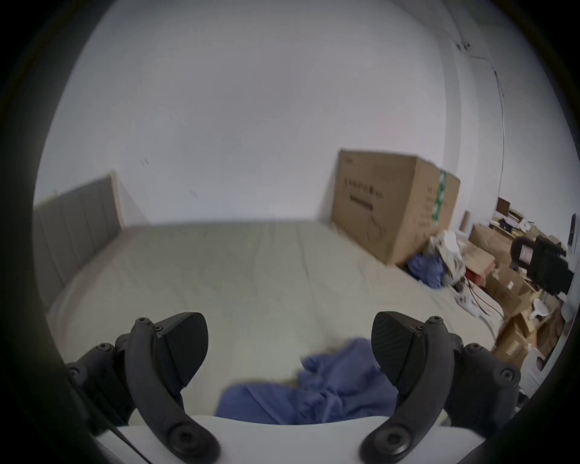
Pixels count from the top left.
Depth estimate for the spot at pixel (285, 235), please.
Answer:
35.7 in.
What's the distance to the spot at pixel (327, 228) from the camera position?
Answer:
41.5 in.
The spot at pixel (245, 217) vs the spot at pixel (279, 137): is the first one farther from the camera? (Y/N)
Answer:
Y.
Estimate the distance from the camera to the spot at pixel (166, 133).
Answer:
28.0 in.
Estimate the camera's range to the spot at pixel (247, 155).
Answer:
36.1 in.
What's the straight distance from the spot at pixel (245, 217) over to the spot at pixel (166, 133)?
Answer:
29.1 in.
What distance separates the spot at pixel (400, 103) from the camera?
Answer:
37.9 in.
